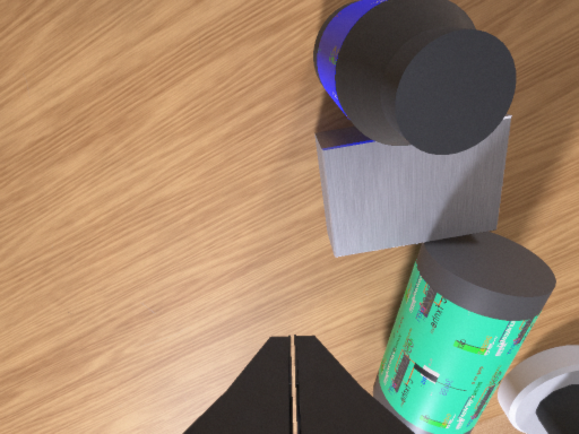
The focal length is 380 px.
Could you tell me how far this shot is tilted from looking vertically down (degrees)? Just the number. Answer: 29
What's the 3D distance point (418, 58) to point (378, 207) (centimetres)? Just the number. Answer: 11.0
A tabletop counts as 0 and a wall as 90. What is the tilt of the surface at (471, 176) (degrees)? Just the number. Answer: 0
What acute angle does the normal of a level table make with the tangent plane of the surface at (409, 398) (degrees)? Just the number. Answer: 40
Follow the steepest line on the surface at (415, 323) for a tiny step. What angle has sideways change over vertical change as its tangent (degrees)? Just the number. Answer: 16
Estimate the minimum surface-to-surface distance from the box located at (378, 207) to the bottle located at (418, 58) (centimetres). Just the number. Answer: 1.1
